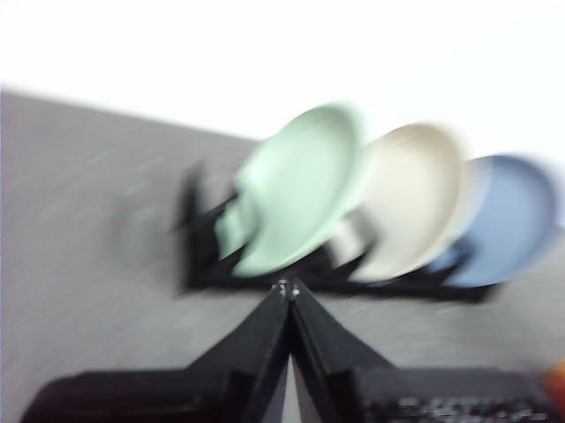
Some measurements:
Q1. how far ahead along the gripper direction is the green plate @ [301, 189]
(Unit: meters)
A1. ~0.293 m.

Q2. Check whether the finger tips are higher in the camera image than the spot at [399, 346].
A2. Yes.

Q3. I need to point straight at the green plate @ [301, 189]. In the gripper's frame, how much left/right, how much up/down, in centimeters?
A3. Right 1.3 cm, down 5.5 cm.

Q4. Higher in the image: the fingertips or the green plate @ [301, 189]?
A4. The green plate @ [301, 189].

